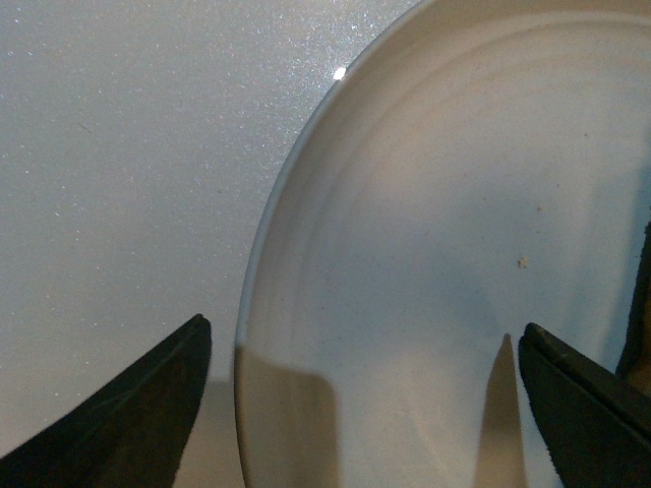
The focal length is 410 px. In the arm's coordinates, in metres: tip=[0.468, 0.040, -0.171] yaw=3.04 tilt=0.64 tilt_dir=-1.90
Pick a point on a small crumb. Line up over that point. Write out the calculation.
Small crumb: at (521, 262)
Spot straight below the gripper: (359, 334)
Offset right in the image ≈ 0.043 m
Offset up in the image ≈ 0.019 m
Image right, in the arm's axes = (cos(yaw), sin(yaw)) = (cos(3.04), sin(3.04)) = (-0.995, 0.101)
Image up, in the arm's axes = (-sin(yaw), cos(yaw)) = (-0.101, -0.995)
Move = offset right * image right + offset up * image up = 0.043 * (-0.995, 0.101) + 0.019 * (-0.101, -0.995) = (-0.045, -0.015) m
New position = tip + move = (0.468, 0.040) + (-0.045, -0.015) = (0.423, 0.025) m
Distance to move = sqrt((-0.045)^2 + (-0.015)^2) = 0.047 m
Lined up already (within 0.02 m)? 0.047 >= 0.02, so no
